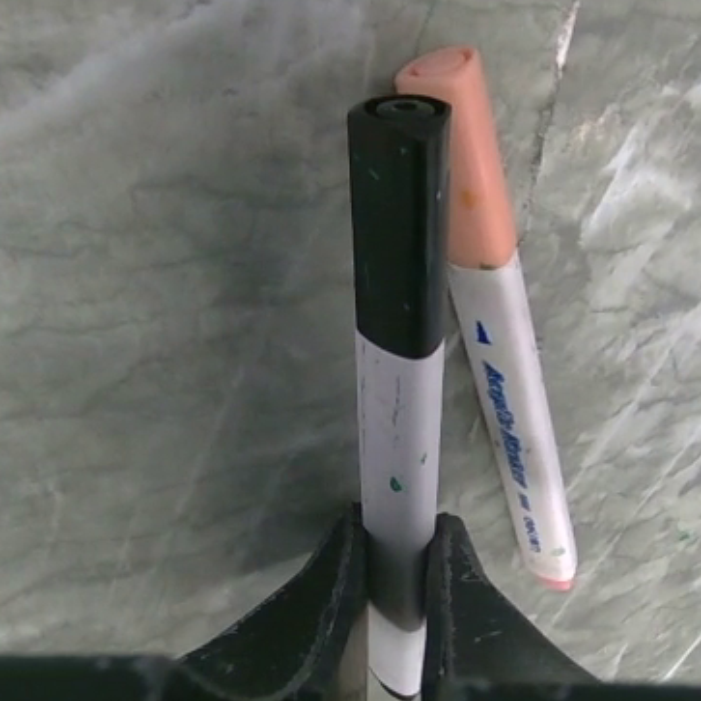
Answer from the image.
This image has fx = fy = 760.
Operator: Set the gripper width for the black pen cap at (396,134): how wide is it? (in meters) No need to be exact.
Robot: around 0.01 m
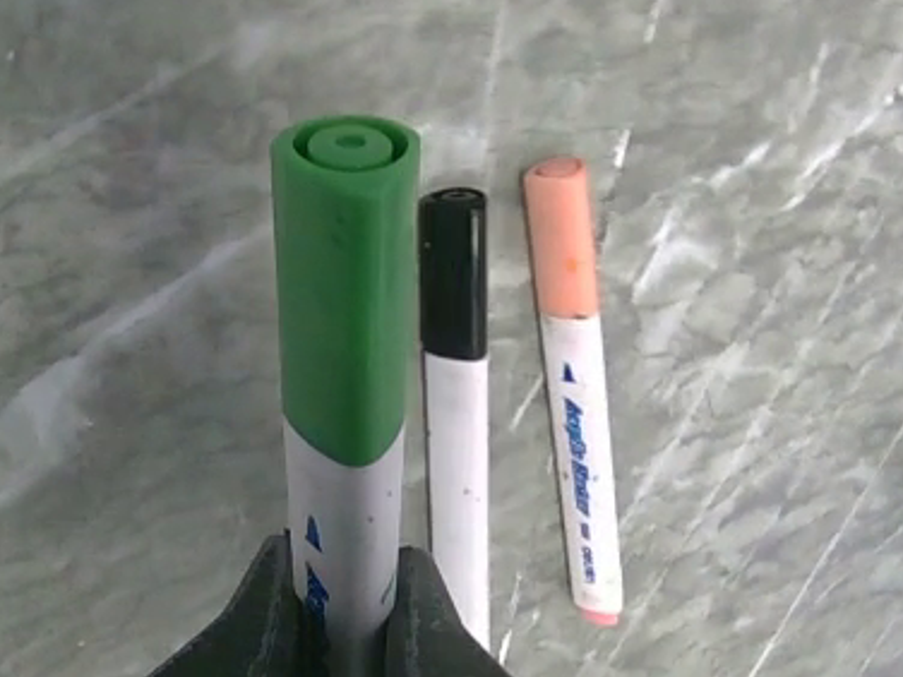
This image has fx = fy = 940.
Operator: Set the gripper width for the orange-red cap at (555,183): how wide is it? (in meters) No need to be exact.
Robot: around 0.01 m
